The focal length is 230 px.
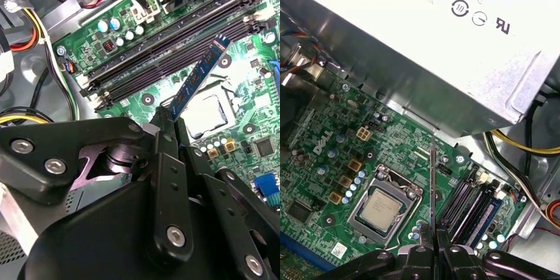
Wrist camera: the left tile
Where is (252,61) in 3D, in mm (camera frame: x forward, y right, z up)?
(192, 96, 67)

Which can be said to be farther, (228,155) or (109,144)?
(228,155)

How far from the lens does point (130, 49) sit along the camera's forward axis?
18.7 cm

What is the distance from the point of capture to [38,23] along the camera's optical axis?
172mm

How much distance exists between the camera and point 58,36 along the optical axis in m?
0.201

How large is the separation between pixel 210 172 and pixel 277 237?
4.0cm

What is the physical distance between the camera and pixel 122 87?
0.684ft

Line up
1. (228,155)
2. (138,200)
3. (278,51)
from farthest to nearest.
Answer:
(228,155), (278,51), (138,200)

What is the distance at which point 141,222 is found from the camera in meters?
0.073

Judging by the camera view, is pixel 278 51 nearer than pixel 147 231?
No

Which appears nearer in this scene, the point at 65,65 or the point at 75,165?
the point at 75,165

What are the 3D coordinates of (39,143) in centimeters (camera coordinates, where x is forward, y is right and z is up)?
(8.0, -3.4, -0.1)

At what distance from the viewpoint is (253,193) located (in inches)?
4.48

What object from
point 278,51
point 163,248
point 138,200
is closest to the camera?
point 163,248

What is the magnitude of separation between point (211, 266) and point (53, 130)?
0.071m

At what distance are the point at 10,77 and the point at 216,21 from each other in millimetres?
154

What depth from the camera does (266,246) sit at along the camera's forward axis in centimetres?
9.3

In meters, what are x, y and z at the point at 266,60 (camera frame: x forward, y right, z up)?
(0.193, 0.109, 0.069)

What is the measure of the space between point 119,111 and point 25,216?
0.168m

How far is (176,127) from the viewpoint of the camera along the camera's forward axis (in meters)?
0.156

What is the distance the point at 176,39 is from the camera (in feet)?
0.605

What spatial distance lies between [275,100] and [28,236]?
224 millimetres
